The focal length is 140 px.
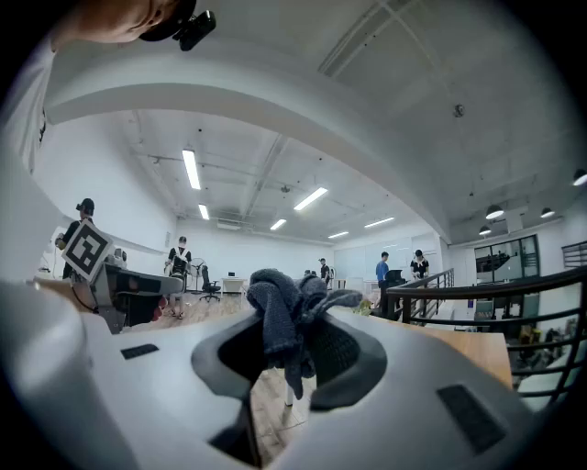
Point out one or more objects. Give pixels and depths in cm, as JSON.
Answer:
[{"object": "cloth", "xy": [286, 324], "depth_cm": 7.7}]

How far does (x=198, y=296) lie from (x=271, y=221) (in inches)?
155.42

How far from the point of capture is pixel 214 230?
16.802 ft

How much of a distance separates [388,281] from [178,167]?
187.01 inches

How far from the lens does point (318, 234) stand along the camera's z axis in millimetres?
6251

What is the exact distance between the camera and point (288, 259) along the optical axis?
18.941 ft

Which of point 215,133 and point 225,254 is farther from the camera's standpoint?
point 225,254

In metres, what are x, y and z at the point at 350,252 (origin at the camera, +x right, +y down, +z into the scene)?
(2.454, 0.619, 5.574)

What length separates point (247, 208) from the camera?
15.159 feet

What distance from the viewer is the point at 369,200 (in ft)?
14.185

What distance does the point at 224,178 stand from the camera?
3178 millimetres

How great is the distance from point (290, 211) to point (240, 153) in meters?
3.095

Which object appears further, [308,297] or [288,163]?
[288,163]

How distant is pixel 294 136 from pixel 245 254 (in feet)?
16.433

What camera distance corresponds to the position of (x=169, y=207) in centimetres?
401.6

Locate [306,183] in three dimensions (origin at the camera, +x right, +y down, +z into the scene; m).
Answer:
(0.389, -1.514, 3.642)

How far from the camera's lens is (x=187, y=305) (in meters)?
3.011

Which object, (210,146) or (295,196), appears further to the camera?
(295,196)
